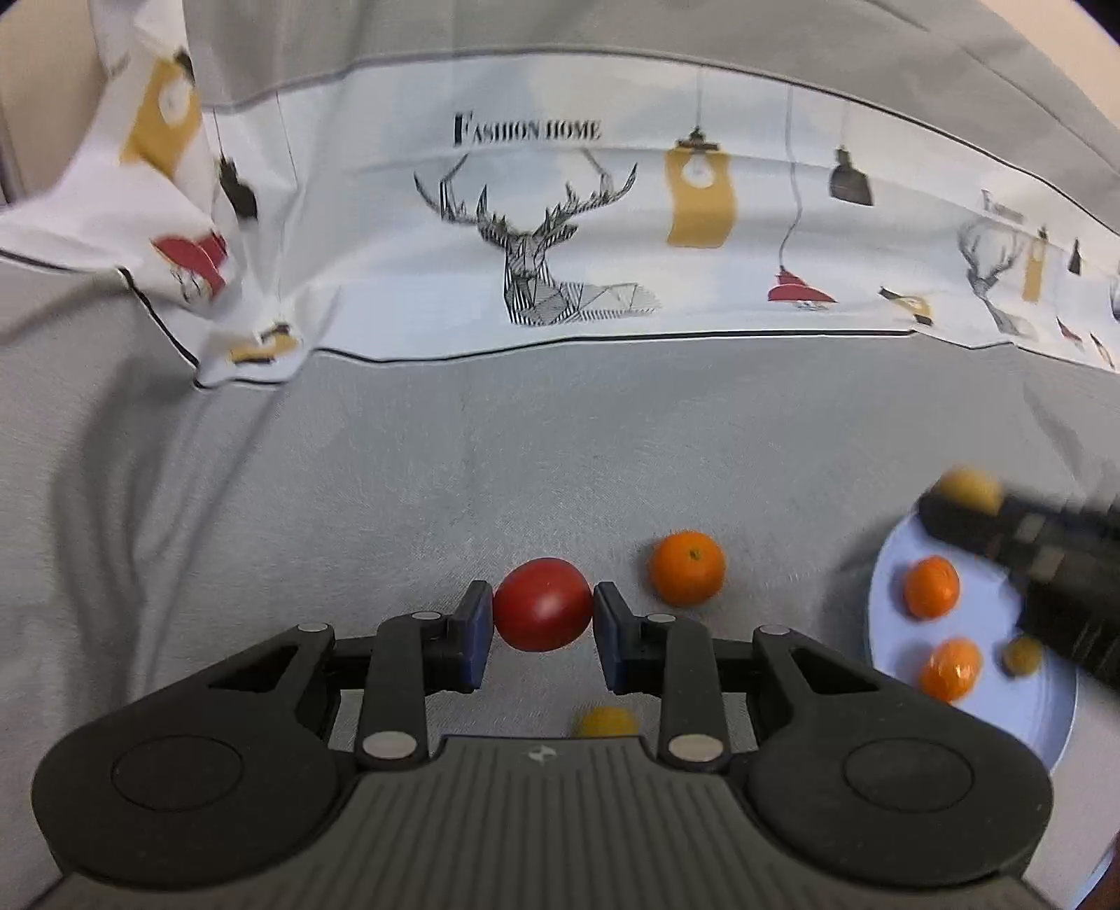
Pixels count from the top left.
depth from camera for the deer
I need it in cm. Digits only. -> 42.4
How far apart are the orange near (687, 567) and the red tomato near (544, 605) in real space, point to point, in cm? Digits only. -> 12.9
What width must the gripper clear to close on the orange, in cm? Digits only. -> 4.1
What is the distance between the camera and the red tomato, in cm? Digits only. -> 13.8
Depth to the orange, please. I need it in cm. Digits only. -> 24.6
